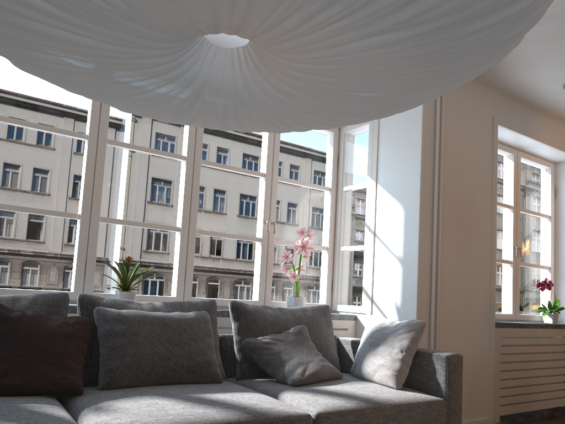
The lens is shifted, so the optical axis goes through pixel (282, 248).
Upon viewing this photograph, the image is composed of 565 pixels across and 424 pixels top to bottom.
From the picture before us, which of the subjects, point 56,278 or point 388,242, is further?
point 56,278

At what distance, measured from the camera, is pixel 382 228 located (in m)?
3.88

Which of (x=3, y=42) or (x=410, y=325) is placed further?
(x=410, y=325)

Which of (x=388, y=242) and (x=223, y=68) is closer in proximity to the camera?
(x=223, y=68)

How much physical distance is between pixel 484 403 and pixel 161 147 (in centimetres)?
5282

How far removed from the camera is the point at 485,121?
409 centimetres

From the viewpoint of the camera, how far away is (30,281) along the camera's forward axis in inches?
2035

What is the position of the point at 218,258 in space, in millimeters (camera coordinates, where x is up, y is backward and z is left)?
(-1077, -52907, 6970)

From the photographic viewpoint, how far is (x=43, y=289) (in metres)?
51.9

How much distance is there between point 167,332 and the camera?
8.58 ft

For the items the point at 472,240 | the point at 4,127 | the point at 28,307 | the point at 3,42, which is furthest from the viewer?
the point at 4,127

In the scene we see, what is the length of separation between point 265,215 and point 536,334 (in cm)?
265

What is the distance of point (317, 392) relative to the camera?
2.57 metres

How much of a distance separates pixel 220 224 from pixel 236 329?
5079 centimetres

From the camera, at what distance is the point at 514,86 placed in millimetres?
4106

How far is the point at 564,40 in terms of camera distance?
3364mm

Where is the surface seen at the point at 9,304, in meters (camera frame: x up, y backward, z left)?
(-0.27, -2.38, 1.33)

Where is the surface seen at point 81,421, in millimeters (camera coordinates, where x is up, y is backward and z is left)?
(-694, -1962, 806)

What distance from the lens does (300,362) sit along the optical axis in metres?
2.84

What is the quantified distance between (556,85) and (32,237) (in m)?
56.2

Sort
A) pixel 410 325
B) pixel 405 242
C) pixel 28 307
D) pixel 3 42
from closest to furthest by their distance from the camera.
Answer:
pixel 3 42 < pixel 28 307 < pixel 410 325 < pixel 405 242

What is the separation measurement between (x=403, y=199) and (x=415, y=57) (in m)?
2.74

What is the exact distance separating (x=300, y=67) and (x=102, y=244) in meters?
56.2
